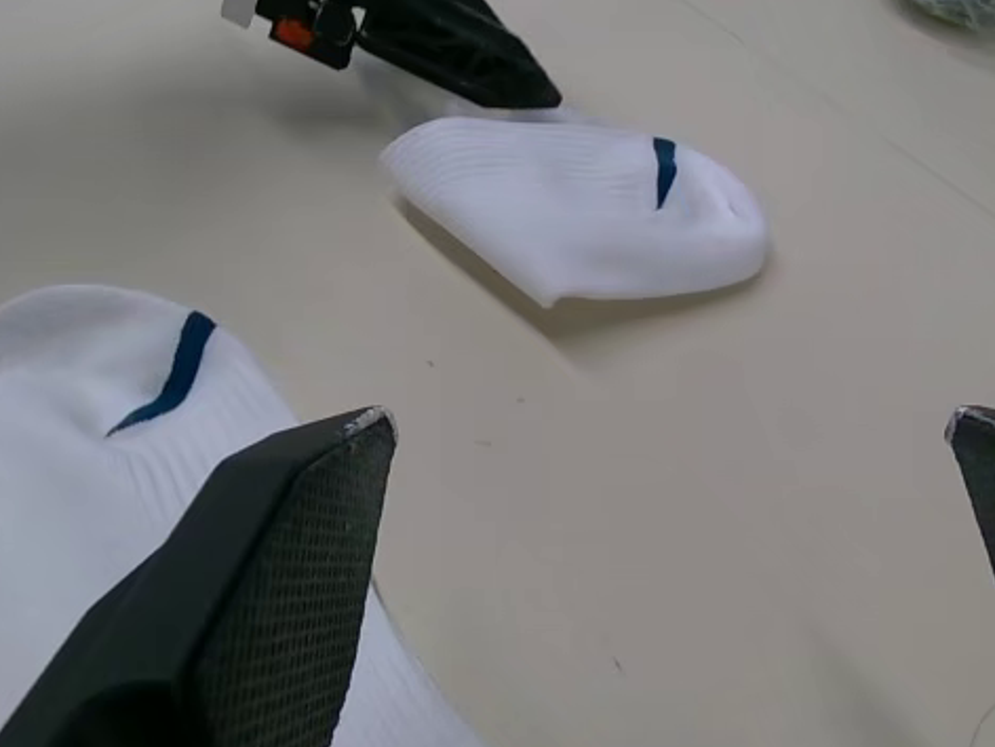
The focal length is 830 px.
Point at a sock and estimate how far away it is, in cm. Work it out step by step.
Pixel: (578, 209)
Edge pixels: (418, 207), (763, 223)
Span in pixels = sqrt((763 - 418)**2 + (223 - 207)**2) = 345 px
Real span ~ 11.8 cm
Distance = focal length * real span / span in pixels = 830 * 11.8 / 345 = 28.4 cm
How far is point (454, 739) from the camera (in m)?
0.163
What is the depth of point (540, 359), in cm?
24.1
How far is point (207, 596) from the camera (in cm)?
6.1
